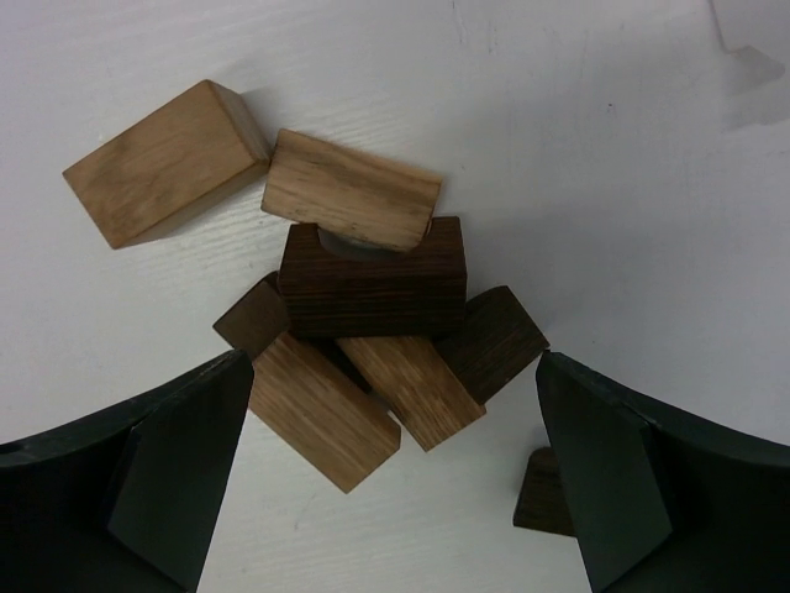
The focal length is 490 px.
### Suppose the mid-brown wood block at (199, 148) was the goal and the gripper had been traveling to the left as the camera sees it. Has it stopped short or overshot? Answer in JSON.
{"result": "stopped short"}

### If a divider were set up midway between the brown wooden block at (498, 340) and the mid-brown wood block at (199, 148), which compartment would the brown wooden block at (498, 340) end up in, from the camera's view: left or right? Answer in JSON.
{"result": "right"}

### For a loop over y counting up from 0 in top-left-origin pixel coordinates, which is reached first, the brown wooden block at (498, 340) or the mid-brown wood block at (199, 148)? Answer in JSON.
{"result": "the mid-brown wood block"}

